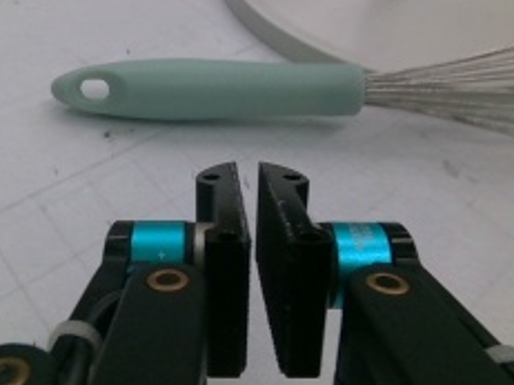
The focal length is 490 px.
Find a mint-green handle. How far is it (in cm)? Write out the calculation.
Position in the image: (219, 90)
Edge pixels: (52, 90), (363, 90)
Size in pixels = 363 - 52 = 311 px
Actual size ~ 12.9 cm
Depth = focal length * actual size / size in pixels = 490 * 12.9 / 311 = 20.3 cm
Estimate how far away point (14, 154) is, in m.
0.19
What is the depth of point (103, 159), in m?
0.19
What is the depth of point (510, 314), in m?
0.17
